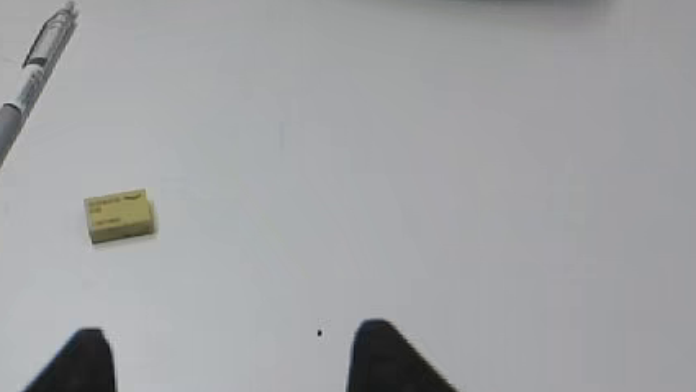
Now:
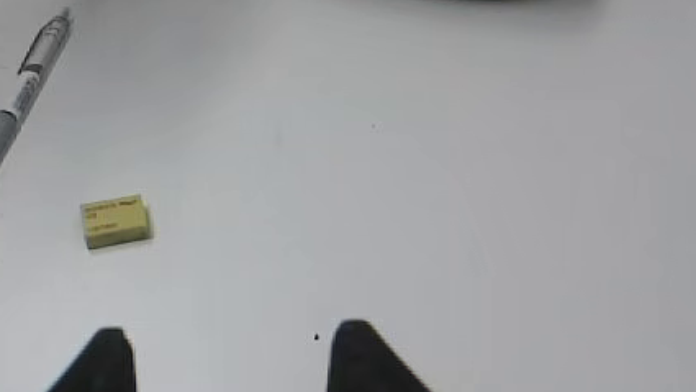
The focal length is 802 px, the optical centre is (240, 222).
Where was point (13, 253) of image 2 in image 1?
[18, 248]
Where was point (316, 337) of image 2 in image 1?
[319, 333]
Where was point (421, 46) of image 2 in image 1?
[427, 41]
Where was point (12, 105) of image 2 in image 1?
[16, 99]
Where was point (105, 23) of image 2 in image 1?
[110, 16]
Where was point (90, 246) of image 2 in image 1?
[94, 241]
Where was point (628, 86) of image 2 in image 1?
[634, 82]
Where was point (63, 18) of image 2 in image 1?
[67, 11]
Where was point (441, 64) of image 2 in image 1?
[446, 60]
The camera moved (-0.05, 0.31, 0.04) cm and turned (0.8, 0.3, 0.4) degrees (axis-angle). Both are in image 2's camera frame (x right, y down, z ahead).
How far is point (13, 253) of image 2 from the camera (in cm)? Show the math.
Same point in image 1: (18, 248)
Lens distortion: small
Without the rotation = (18, 248) rotated by (-0.8, -0.3, -0.4) degrees = (14, 261)
Parallax in y = 261 − 253 = 8 px, too small to triangulate
Depth by eye ≈ 39.2 cm
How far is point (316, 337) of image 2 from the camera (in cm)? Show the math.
Same point in image 1: (319, 333)
Lens distortion: small
Without the rotation = (319, 333) rotated by (-0.8, -0.3, -0.4) degrees = (316, 344)
Parallax in y = 344 − 337 = 7 px, too small to triangulate
Depth by eye ≈ 36.8 cm
